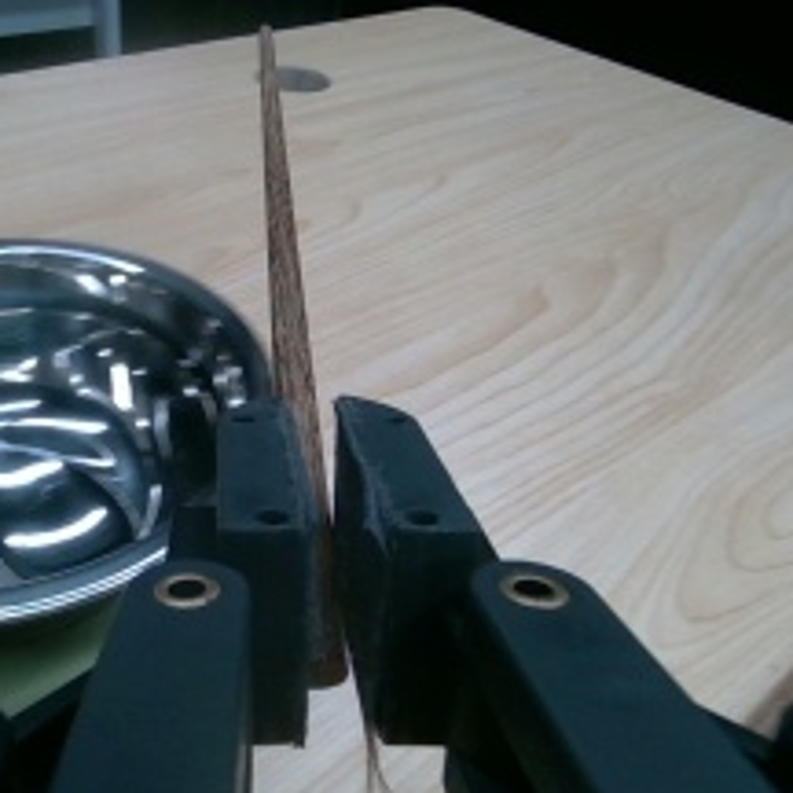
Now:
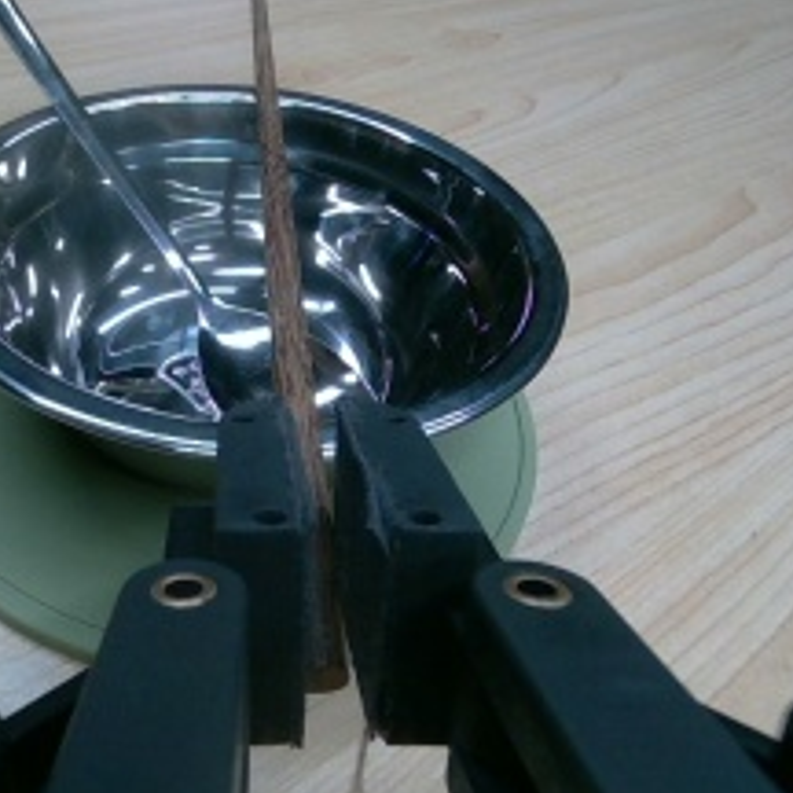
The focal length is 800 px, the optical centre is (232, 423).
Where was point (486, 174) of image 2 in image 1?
[230, 317]
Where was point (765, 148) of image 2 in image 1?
[567, 244]
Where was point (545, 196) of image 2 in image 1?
[354, 303]
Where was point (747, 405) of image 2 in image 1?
[505, 505]
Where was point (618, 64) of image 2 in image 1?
[445, 166]
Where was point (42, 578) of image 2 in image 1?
out of view
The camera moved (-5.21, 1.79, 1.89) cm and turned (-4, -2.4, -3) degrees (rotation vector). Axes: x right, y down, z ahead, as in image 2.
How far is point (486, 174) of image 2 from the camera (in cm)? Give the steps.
Same point in image 1: (230, 317)
Lens distortion: small
Without the rotation = (230, 317) rotated by (4, 2.4, 3) degrees = (271, 260)
Shift in x = 271 - 486 = -215 px
Pixels from centre = 271 - 232 = 39 px
Depth = (focal length * move right - pixels from centre * move ahead) / shift = (800 * (-5.21) - 39 * 1.89) / (-215) = (-4168 - 73.71) / (-215) = -4241.71 / (-215) = 19.7 cm
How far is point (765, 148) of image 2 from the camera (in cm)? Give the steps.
Same point in image 1: (567, 244)
Lens distortion: small
Without the rotation = (567, 244) rotated by (4, 2.4, 3) degrees = (624, 200)
Shift in x = 624 - 765 = -141 px
Pixels from centre = 624 - 232 = 392 px
Depth = (focal length * move right - pixels from centre * move ahead) / shift = (800 * (-5.21) - 392 * 1.89) / (-141) = (-4168 - 740.88) / (-141) = -4908.88 / (-141) = 34.8 cm
